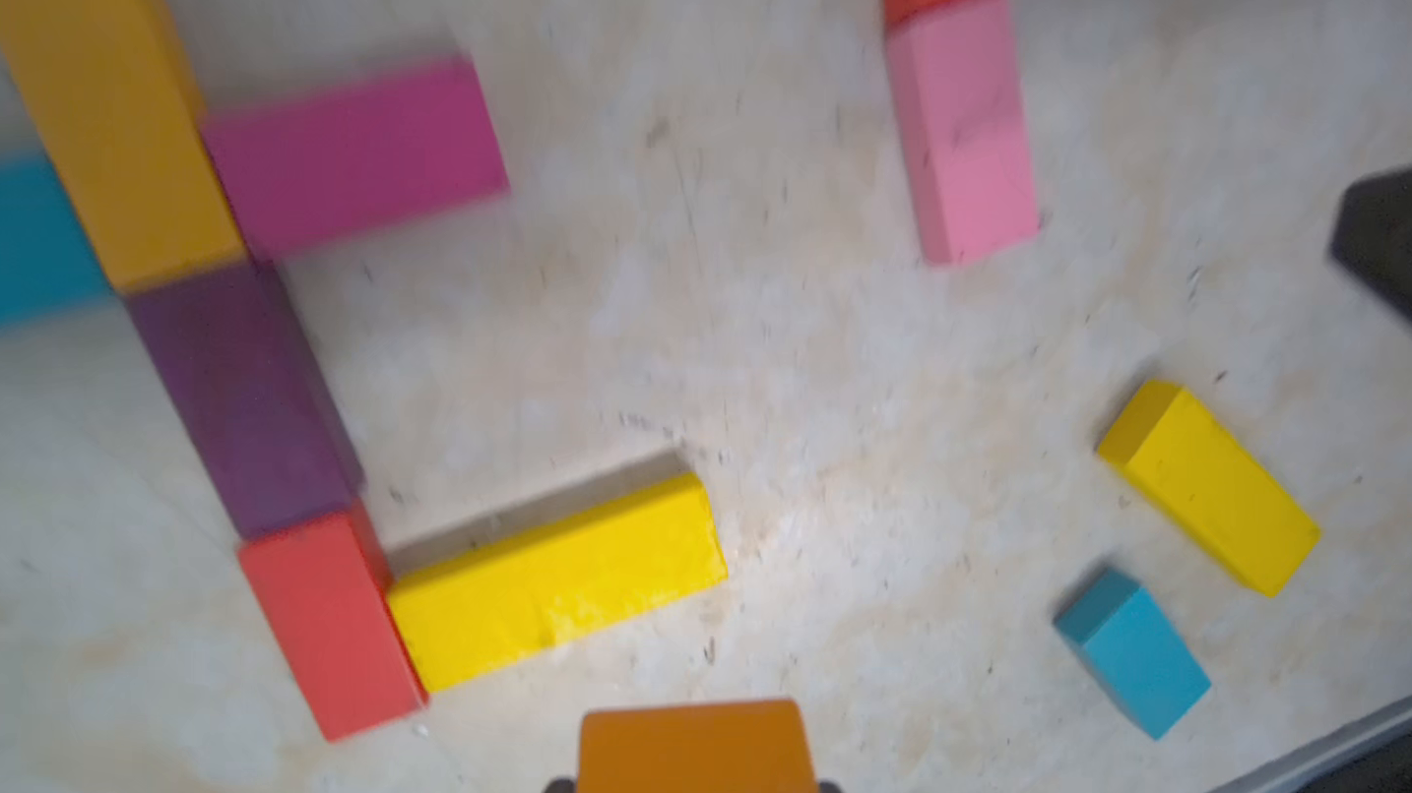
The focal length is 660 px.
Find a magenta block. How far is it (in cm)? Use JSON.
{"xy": [354, 152], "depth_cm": 14.7}
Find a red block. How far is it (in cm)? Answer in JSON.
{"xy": [328, 624], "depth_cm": 17.1}
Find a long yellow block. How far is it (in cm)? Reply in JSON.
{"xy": [554, 584], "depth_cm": 18.1}
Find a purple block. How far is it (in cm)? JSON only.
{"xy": [243, 395], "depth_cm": 15.5}
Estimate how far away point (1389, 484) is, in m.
0.253
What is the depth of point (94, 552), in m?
0.168
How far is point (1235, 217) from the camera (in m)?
0.213
